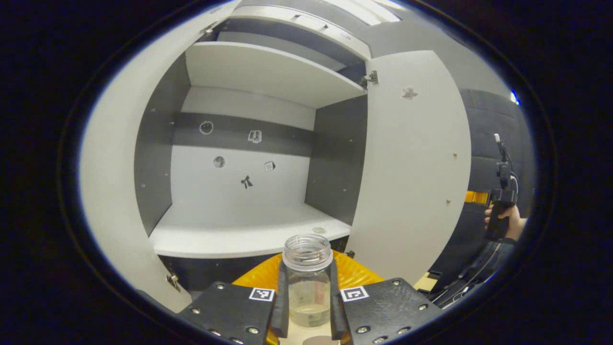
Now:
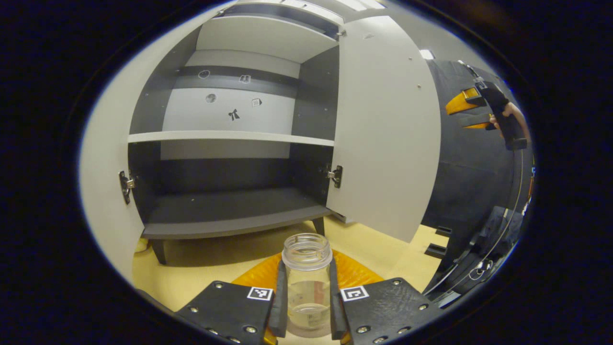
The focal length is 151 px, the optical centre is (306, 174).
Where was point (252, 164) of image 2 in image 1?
hidden
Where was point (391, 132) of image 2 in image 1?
[404, 239]
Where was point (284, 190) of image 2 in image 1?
hidden
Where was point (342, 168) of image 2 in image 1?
[354, 253]
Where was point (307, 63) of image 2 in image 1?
[324, 111]
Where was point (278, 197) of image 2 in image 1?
hidden
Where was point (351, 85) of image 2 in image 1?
[377, 173]
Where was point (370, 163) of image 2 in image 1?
[380, 257]
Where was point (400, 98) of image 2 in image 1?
[424, 211]
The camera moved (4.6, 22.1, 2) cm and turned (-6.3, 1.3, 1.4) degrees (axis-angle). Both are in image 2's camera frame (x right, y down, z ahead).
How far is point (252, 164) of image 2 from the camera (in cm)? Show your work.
Match in image 1: hidden, so can't triangulate
Estimated depth ≈ 52.4 cm
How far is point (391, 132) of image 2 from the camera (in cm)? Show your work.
Match in image 1: (404, 239)
Lens distortion: too large to triangulate
Estimated depth ≈ 25.1 cm
